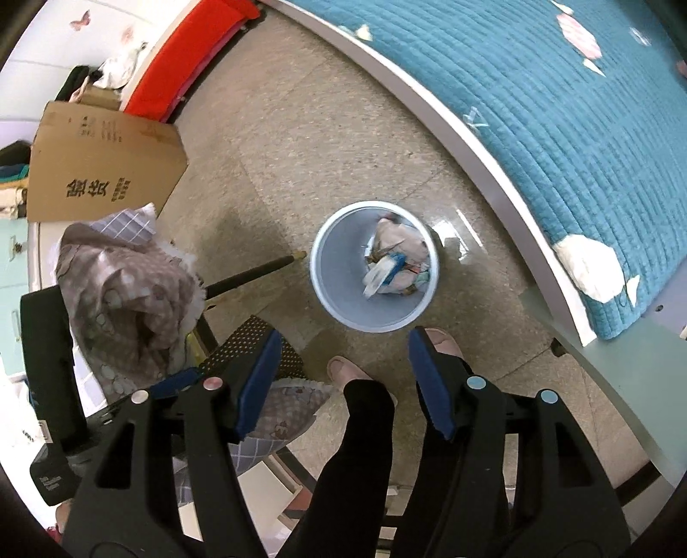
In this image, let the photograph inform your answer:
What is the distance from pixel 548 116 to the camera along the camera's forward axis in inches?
7.79

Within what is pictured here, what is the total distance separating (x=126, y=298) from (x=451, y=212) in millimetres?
728

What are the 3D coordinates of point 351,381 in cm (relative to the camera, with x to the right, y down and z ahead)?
(1.7, 35.7, 75.9)

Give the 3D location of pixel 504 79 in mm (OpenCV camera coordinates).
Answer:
(189, -222, 214)

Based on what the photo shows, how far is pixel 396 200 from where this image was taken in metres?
0.713

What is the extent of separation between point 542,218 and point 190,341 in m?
0.579

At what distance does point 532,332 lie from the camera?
1.924 ft

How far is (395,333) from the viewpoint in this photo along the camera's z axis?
0.745 meters

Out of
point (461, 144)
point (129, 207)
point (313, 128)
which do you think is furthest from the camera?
point (129, 207)

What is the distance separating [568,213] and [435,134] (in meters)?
0.269

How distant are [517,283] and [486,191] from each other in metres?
0.388

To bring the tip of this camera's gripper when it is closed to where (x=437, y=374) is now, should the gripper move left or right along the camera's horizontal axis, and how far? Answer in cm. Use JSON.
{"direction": "right", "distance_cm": 3.1}

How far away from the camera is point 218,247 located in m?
0.998

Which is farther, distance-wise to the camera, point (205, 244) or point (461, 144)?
point (205, 244)

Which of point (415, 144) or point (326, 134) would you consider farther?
point (326, 134)

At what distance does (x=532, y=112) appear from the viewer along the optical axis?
0.206m

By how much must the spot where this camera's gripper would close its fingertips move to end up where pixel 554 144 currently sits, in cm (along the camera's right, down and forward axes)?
(22.9, -17.0, 7.1)

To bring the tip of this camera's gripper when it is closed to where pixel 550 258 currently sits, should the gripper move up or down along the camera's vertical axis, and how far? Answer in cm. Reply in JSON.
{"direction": "up", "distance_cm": 4.4}

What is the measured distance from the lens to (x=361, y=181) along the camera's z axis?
747mm

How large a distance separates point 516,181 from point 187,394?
1.073 feet

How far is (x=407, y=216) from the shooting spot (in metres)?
0.447

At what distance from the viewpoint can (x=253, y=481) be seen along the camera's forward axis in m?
0.854

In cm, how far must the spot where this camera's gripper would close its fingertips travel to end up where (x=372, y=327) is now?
37.3

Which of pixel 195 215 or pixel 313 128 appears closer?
pixel 313 128

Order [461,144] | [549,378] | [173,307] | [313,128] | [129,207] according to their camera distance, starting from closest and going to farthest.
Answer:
1. [461,144]
2. [173,307]
3. [549,378]
4. [313,128]
5. [129,207]

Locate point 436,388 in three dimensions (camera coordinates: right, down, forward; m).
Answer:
(0.031, 0.042, 0.080)

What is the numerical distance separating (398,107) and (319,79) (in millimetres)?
323
